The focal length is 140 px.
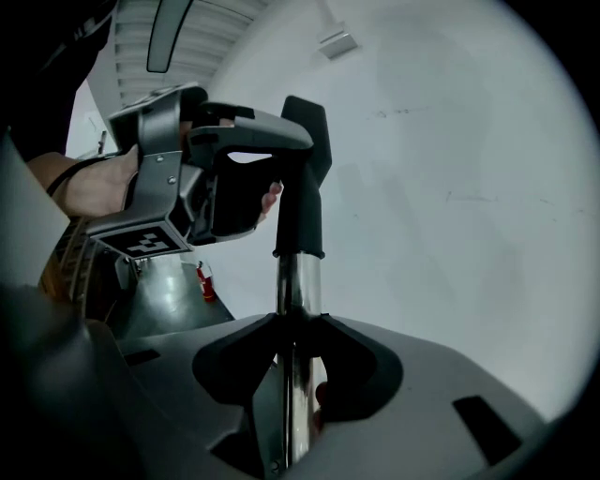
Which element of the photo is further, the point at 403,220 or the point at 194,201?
the point at 403,220

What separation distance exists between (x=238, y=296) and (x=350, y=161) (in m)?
0.84

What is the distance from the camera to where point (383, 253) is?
23.5cm

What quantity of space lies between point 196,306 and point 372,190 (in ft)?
6.00

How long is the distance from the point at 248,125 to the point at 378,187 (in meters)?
0.23

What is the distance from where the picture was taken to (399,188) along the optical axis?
0.652ft

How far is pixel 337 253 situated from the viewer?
0.30 m

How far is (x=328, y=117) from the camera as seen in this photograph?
0.25 meters

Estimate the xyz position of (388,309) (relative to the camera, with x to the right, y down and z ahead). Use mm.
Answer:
(178, 139, 238)

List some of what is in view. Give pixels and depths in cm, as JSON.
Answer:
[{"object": "chrome vacuum wand", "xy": [292, 300], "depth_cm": 10.2}]

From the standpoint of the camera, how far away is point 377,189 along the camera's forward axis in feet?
0.74

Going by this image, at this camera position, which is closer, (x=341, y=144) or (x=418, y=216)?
(x=418, y=216)

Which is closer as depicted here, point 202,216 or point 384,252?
point 202,216

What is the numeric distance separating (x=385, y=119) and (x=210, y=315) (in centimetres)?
171.4

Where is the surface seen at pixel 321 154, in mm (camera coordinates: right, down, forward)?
(23, -92, 135)

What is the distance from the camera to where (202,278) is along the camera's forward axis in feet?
3.81

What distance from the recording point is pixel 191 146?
0.08 meters

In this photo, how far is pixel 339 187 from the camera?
0.27 meters
